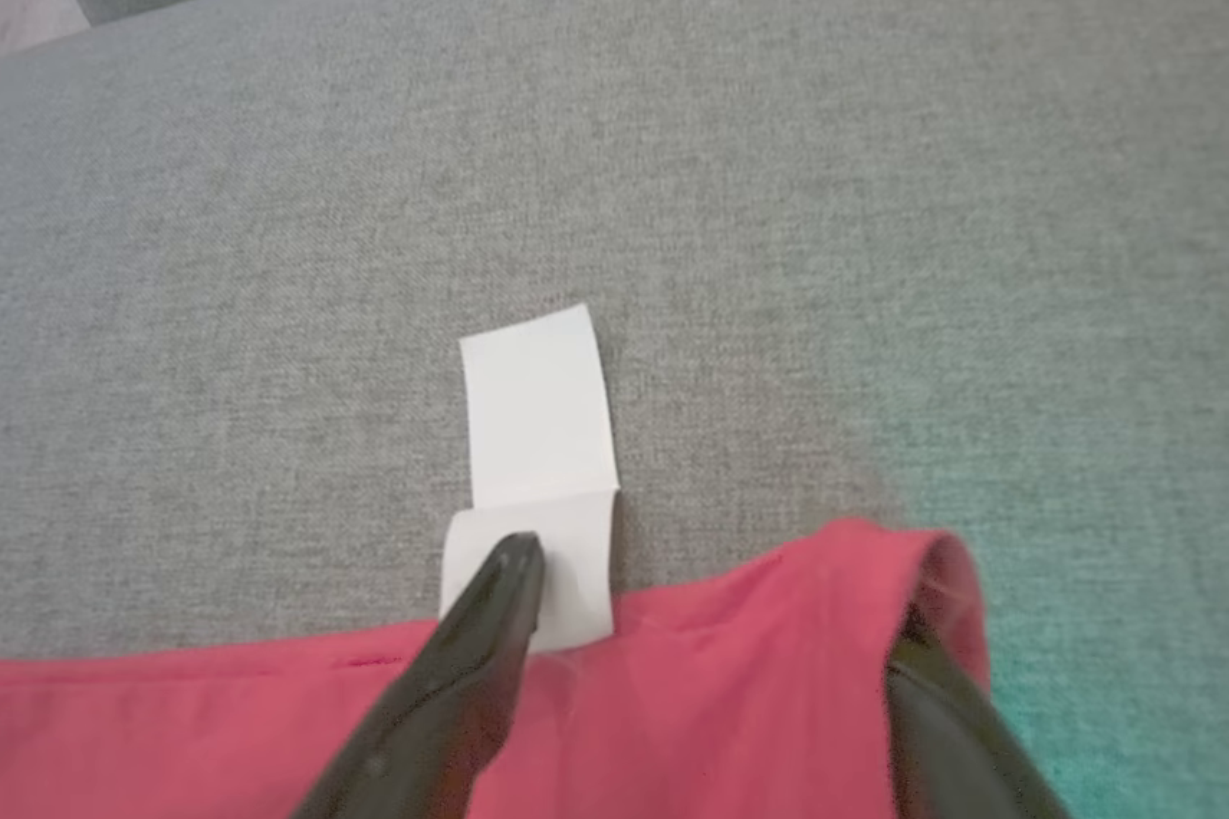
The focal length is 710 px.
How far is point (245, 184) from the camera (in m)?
0.158
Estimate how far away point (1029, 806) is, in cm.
6.5
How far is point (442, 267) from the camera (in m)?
0.138
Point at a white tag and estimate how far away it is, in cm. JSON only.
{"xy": [541, 426], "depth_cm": 12.1}
